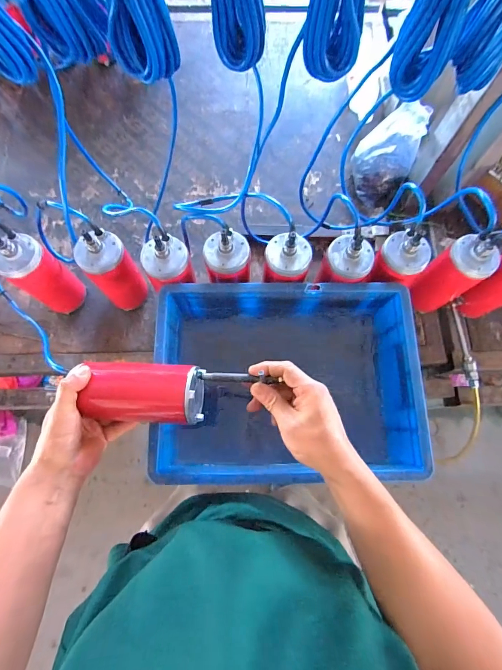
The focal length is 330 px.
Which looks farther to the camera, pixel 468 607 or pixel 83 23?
pixel 83 23

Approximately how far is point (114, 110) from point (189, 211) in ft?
1.692

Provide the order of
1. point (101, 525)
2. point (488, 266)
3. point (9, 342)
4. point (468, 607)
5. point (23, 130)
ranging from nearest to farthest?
point (468, 607) → point (488, 266) → point (9, 342) → point (23, 130) → point (101, 525)

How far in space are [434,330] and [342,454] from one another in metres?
0.421

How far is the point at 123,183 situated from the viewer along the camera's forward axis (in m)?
0.740

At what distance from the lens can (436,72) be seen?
375mm

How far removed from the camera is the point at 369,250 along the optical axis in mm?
522

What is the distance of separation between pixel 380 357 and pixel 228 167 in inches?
21.56

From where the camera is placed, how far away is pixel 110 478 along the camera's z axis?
51.34 inches

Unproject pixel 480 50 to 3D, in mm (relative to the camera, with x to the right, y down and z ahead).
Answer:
(256, -318, 367)

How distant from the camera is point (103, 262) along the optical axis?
51.1 centimetres

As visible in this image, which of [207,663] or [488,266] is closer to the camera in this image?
[207,663]

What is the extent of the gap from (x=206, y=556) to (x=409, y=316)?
42.7 cm

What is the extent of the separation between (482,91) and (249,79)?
1.904 ft

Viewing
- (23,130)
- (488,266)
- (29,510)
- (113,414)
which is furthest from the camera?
(23,130)

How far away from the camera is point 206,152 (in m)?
0.771

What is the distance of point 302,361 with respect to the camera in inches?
24.96

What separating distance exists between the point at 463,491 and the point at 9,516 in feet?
4.846

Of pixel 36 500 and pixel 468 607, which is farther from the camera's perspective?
pixel 36 500

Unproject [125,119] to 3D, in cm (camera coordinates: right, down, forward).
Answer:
(-29.9, -51.4, 78.4)

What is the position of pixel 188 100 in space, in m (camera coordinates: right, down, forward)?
(-0.152, -0.569, 0.799)

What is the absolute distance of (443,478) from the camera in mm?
1282

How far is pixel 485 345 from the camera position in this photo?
2.153 ft
